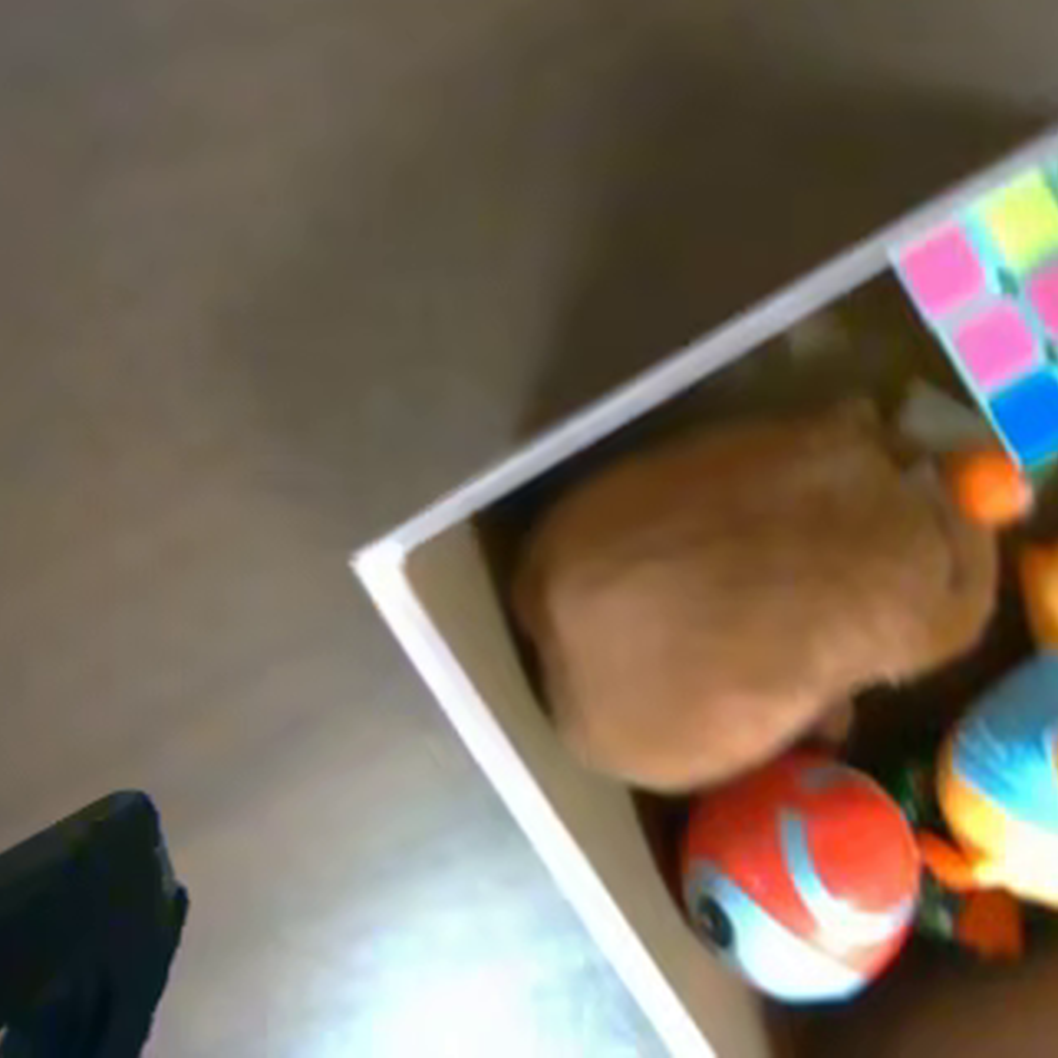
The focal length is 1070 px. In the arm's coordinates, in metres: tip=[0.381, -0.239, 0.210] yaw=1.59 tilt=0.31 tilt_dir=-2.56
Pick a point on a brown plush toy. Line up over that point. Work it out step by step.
Brown plush toy: at (759, 575)
Spot straight below the gripper: (795, 493)
Gap right in the picture: about -0.006 m
Gap up in the picture: about -0.017 m
Picture right, in the arm's axes = (cos(yaw), sin(yaw)) = (cos(1.59), sin(1.59)) = (-0.019, 1.000)
Picture up, in the arm's axes = (-sin(yaw), cos(yaw)) = (-1.000, -0.019)
Move = gap right * picture right + gap up * picture up = -0.006 * (-0.019, 1.000) + (-0.017) * (-1.000, -0.019) = (0.017, -0.006) m
New position = tip + move = (0.381, -0.239) + (0.017, -0.006) = (0.398, -0.245) m
Distance to move = sqrt(0.017^2 + (-0.006)^2) = 0.018 m
Lined up before moving (within 0.02 m)? 0.018 < 0.02, so yes
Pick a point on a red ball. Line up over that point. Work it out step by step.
Red ball: at (802, 871)
Spot straight below the gripper: (795, 493)
Gap right in the picture: about 0.004 m
Gap up in the picture: about -0.087 m
Picture right, in the arm's axes = (cos(yaw), sin(yaw)) = (cos(1.59), sin(1.59)) = (-0.019, 1.000)
Picture up, in the arm's axes = (-sin(yaw), cos(yaw)) = (-1.000, -0.019)
Move = gap right * picture right + gap up * picture up = 0.004 * (-0.019, 1.000) + (-0.087) * (-1.000, -0.019) = (0.087, 0.006) m
New position = tip + move = (0.381, -0.239) + (0.087, 0.006) = (0.468, -0.233) m
Distance to move = sqrt(0.087^2 + 0.006^2) = 0.087 m
Lined up before moving (within 0.02 m)? 0.087 >= 0.02, so no
